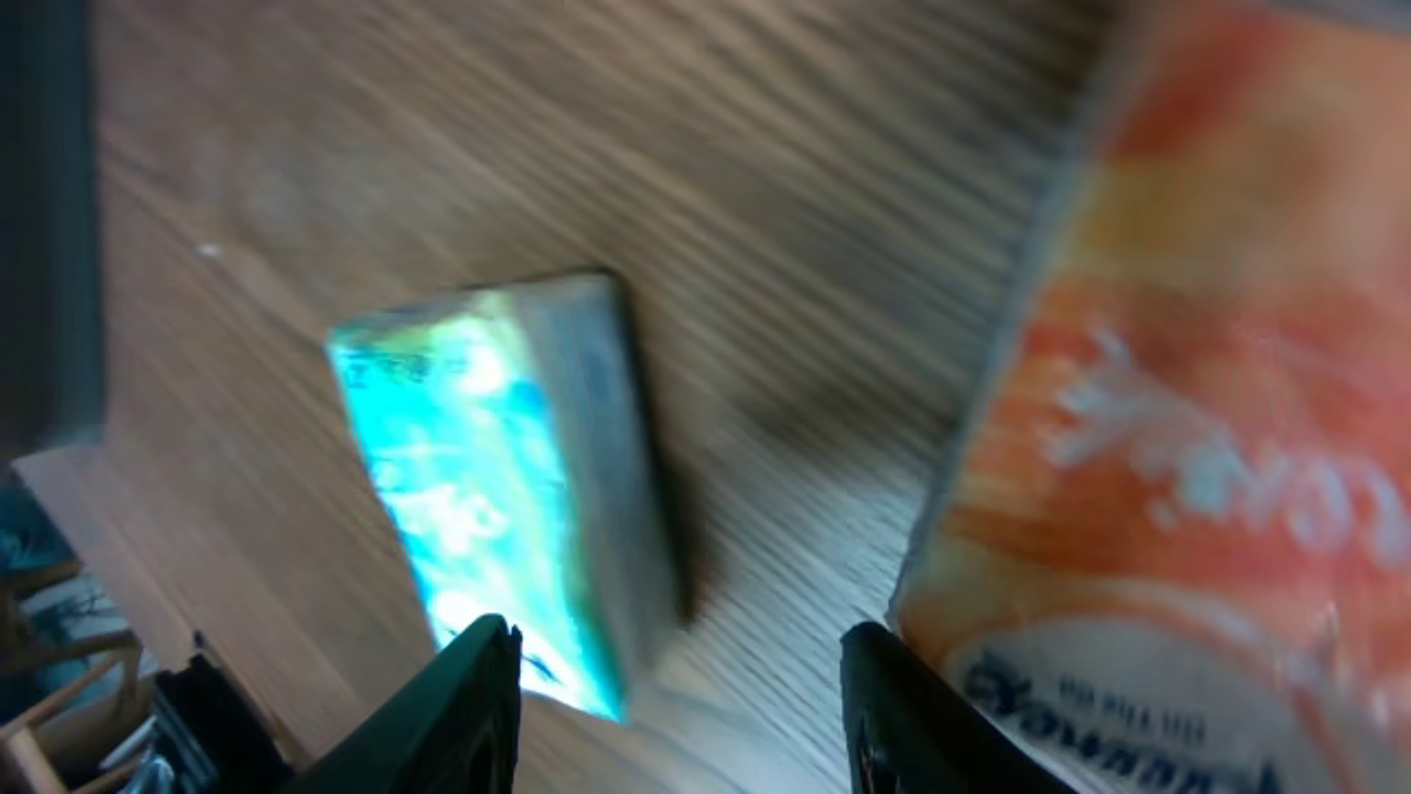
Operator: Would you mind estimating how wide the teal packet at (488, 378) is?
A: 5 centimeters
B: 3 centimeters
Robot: A
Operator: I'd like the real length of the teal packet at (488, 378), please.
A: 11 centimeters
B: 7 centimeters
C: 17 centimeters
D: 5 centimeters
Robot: B
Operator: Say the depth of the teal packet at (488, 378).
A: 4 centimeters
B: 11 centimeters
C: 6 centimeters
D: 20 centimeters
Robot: B
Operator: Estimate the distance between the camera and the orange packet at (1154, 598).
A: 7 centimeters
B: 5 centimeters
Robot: A
